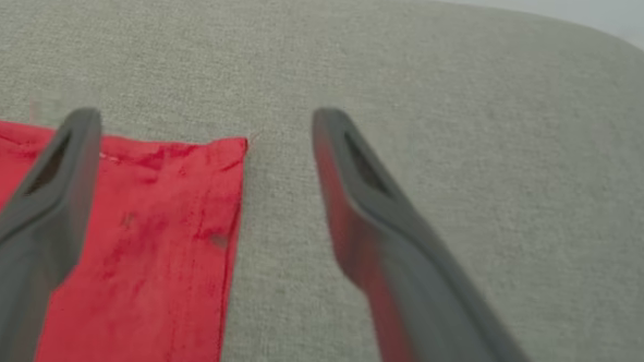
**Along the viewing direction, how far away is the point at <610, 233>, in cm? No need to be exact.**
29

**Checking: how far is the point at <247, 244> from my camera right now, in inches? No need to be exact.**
9

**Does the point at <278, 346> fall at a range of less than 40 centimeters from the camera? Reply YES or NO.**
YES

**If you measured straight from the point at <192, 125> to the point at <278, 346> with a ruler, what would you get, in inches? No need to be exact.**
5

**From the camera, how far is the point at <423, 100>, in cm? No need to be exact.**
32

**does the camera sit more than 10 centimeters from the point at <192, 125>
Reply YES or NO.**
YES

